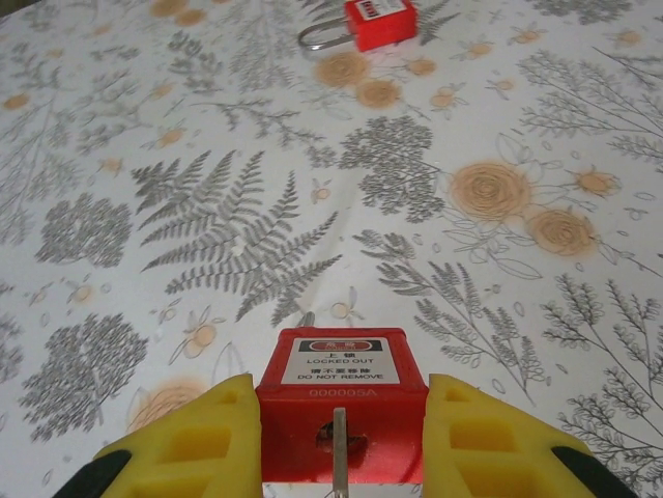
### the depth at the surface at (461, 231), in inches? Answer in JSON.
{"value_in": 8.1}

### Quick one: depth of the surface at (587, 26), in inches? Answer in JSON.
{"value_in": 11.0}

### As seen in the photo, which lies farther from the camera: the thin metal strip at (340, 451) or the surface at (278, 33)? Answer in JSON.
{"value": "surface at (278, 33)"}

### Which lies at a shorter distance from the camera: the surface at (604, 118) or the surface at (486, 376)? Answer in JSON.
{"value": "surface at (486, 376)"}

